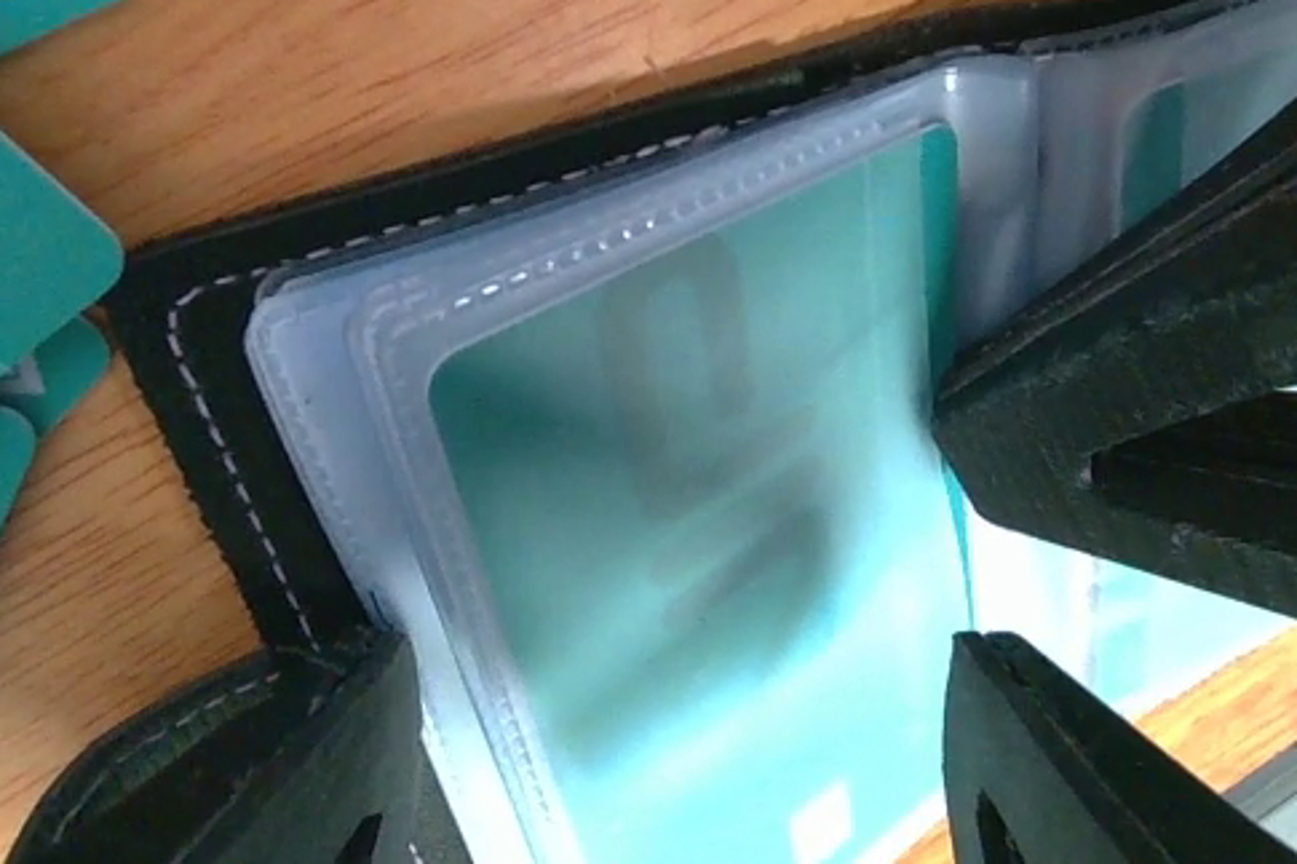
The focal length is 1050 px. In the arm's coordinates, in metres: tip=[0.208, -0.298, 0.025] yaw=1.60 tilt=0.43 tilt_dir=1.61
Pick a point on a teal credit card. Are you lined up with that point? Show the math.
Teal credit card: pixel (693, 456)
Going straight down, the gripper lands at: (642, 619)
Offset right in the image ~ 0.006 m
Offset up in the image ~ 0.018 m
Image right, in the arm's axes = (cos(yaw), sin(yaw)) = (cos(1.60), sin(1.60)) = (-0.029, 1.000)
Image up, in the arm's axes = (-sin(yaw), cos(yaw)) = (-1.000, -0.029)
Move = offset right * image right + offset up * image up = 0.006 * (-0.029, 1.000) + 0.018 * (-1.000, -0.029) = (-0.018, 0.005) m
Goal = tip + move = (0.208, -0.298) + (-0.018, 0.005) = (0.190, -0.293) m
Length of the move = sqrt((-0.018)**2 + 0.005**2) = 0.019 m
Lined up (within 0.02 m)? 0.019 < 0.02, so yes
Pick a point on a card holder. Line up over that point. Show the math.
Card holder: pixel (1132, 44)
Going straight down, the gripper lands at: (642, 619)
Offset right in the image ~ 0.046 m
Offset up in the image ~ 0.054 m
Image right, in the arm's axes = (cos(yaw), sin(yaw)) = (cos(1.60), sin(1.60)) = (-0.029, 1.000)
Image up, in the arm's axes = (-sin(yaw), cos(yaw)) = (-1.000, -0.029)
Move = offset right * image right + offset up * image up = 0.046 * (-0.029, 1.000) + 0.054 * (-1.000, -0.029) = (-0.055, 0.044) m
Goal = tip + move = (0.208, -0.298) + (-0.055, 0.044) = (0.153, -0.254) m
Length of the move = sqrt((-0.055)**2 + 0.044**2) = 0.070 m
Lined up to begin with (within 0.02 m)? 0.070 >= 0.02, so no
